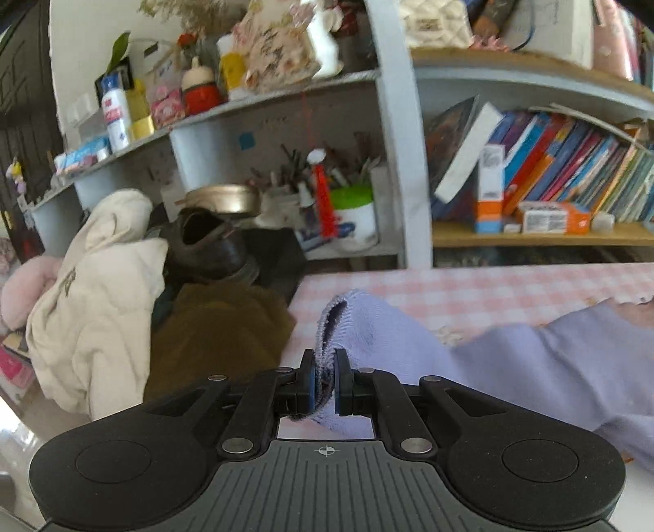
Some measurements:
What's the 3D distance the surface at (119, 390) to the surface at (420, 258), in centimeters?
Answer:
Approximately 44.1 cm.
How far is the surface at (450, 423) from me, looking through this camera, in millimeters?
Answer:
Approximately 67 mm.
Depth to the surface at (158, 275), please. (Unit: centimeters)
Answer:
Approximately 37.9 cm.
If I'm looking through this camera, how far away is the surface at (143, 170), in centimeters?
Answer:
Approximately 77.6 cm.
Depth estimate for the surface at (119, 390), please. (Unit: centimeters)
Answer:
Approximately 25.9 cm.
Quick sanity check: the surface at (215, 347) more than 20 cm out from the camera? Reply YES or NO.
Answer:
YES.
